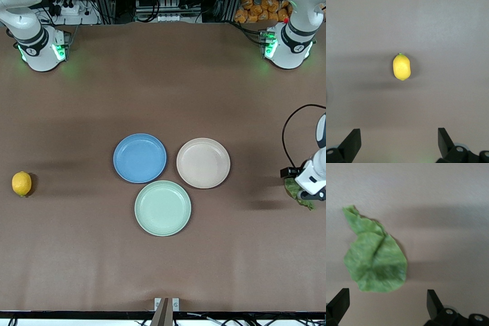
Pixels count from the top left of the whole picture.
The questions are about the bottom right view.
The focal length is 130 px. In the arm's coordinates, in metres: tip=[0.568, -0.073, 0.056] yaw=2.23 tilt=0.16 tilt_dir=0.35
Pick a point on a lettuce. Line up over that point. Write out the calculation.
Lettuce: at (376, 261)
Spot straight below the gripper: (392, 275)
Offset right in the picture ≈ -0.026 m
Offset up in the picture ≈ 0.024 m
Picture right, in the arm's axes = (cos(yaw), sin(yaw)) = (cos(2.23), sin(2.23)) = (-0.612, 0.790)
Picture up, in the arm's axes = (-sin(yaw), cos(yaw)) = (-0.790, -0.612)
Move = offset right × picture right + offset up × picture up = -0.026 × (-0.612, 0.790) + 0.024 × (-0.790, -0.612) = (-0.003, -0.035) m
Goal = tip + move = (0.568, -0.073) + (-0.003, -0.035) = (0.565, -0.108) m
Length of the move = √((-0.003)² + (-0.035)²) = 0.035 m
Lined up already (within 0.02 m)? 0.035 ≥ 0.02, so no
